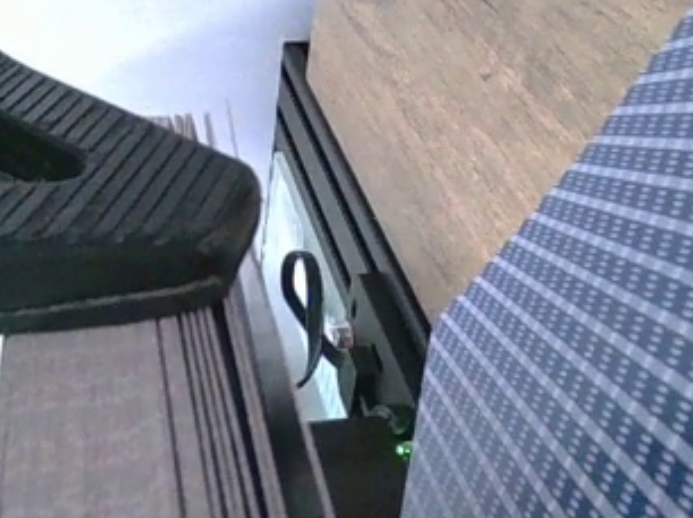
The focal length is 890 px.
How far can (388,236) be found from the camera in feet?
1.250

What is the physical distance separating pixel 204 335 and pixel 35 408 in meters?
0.014

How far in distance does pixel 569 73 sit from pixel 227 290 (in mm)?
188

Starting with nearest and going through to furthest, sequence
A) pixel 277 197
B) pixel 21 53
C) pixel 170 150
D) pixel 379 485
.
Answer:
pixel 170 150 → pixel 379 485 → pixel 21 53 → pixel 277 197

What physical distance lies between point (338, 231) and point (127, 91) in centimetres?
18.5

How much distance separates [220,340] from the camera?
6.8cm

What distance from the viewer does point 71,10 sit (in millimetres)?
501

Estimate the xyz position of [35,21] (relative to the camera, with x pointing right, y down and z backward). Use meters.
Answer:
(-0.181, -0.138, -0.499)

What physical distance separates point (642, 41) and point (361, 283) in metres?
0.195

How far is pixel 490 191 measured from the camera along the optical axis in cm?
28.8

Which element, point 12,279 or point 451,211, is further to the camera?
point 451,211

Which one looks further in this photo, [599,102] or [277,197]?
[277,197]

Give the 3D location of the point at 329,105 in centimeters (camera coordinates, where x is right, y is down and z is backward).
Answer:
(-1.0, -7.8, -45.4)

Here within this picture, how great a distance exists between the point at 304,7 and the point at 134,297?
0.497 metres

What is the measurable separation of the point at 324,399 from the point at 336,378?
0.030m

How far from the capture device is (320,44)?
0.466 m

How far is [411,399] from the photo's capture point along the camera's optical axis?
338 mm

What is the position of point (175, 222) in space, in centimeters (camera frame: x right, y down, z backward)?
(-1.4, -0.3, -7.1)

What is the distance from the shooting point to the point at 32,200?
7.1 centimetres

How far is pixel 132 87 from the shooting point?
21.38 inches

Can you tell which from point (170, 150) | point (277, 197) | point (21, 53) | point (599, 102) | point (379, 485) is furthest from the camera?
point (277, 197)

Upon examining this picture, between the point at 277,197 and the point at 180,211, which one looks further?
the point at 277,197

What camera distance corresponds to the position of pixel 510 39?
0.887 ft
